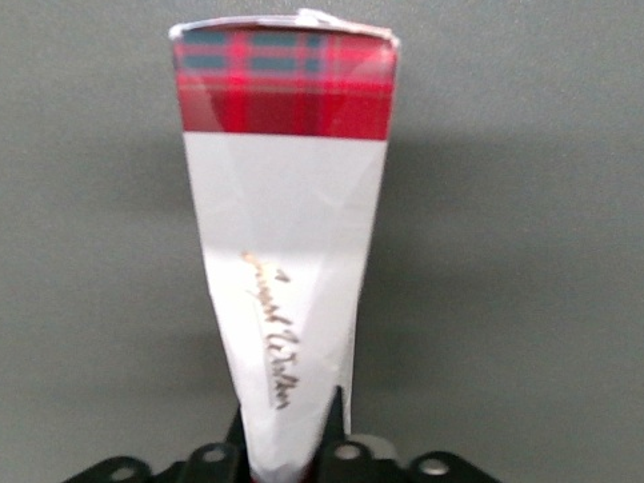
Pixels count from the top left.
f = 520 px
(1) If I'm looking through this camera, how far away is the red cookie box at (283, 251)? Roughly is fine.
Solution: The red cookie box at (283, 251) sits about 0.10 m away.
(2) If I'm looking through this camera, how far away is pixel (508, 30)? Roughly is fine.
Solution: Pixel (508, 30) sits about 0.19 m away.
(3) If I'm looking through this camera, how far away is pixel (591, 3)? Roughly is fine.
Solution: Pixel (591, 3) sits about 0.18 m away.
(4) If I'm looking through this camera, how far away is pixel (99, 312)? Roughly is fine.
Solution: Pixel (99, 312) sits about 0.23 m away.
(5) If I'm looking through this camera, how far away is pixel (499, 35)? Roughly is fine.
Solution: Pixel (499, 35) sits about 0.19 m away.
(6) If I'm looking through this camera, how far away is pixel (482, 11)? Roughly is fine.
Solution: Pixel (482, 11) sits about 0.19 m away.
